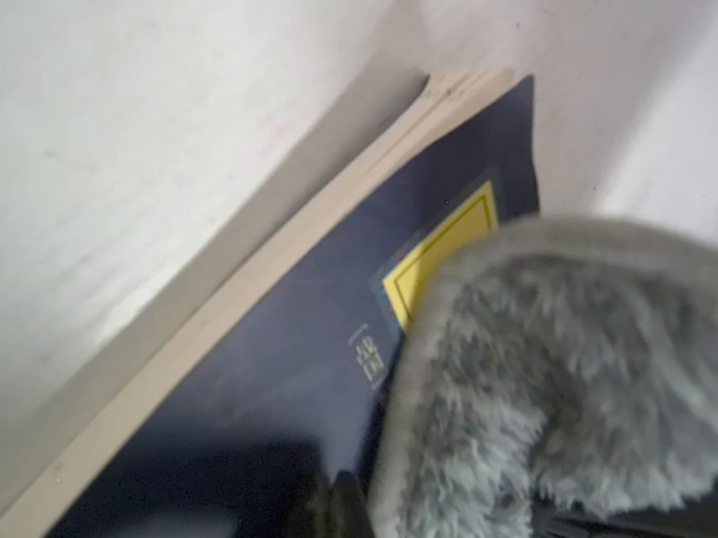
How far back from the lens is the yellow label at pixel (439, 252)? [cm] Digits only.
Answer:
11.6
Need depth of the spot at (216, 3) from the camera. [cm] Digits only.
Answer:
6.5
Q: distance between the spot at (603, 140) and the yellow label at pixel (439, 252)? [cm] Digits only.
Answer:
11.5
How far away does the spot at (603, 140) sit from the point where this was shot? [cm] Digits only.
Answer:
19.4
